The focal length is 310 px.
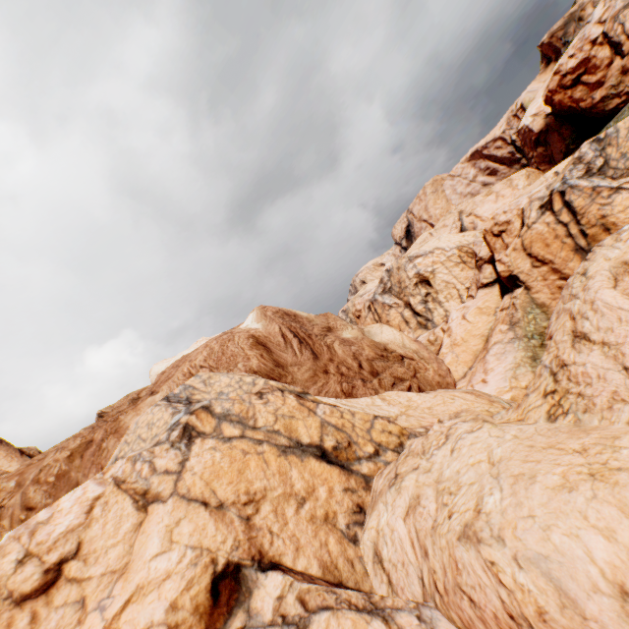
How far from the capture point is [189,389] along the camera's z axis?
35.2 ft

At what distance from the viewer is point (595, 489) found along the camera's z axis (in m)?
3.68

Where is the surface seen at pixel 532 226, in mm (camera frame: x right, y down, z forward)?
(14309, -5782, 20672)

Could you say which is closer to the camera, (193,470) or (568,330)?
(568,330)

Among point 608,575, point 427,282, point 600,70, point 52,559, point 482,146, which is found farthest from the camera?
point 482,146

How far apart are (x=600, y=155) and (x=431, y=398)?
17.2 m

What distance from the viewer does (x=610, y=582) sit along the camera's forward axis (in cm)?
312

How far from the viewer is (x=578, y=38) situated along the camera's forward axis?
45.1 m

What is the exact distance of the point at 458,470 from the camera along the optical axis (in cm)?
582

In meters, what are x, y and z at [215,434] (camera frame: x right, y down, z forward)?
(-2.56, 3.12, 8.14)

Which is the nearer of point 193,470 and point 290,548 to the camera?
point 290,548

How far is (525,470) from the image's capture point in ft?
14.9

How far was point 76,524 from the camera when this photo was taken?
20.3 feet

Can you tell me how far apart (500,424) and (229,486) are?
585 centimetres

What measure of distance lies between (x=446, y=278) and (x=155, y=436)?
3646 cm

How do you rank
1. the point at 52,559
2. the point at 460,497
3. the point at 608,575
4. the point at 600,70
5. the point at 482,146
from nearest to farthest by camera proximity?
the point at 608,575 → the point at 460,497 → the point at 52,559 → the point at 600,70 → the point at 482,146

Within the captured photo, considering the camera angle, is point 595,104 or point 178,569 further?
point 595,104

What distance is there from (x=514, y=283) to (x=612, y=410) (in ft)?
65.9

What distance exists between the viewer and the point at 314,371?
14.9m

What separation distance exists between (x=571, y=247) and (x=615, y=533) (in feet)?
66.0

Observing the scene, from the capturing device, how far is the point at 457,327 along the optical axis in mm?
25734

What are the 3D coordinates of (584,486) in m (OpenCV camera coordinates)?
(3.25, 2.07, 3.79)

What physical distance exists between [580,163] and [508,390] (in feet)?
46.5
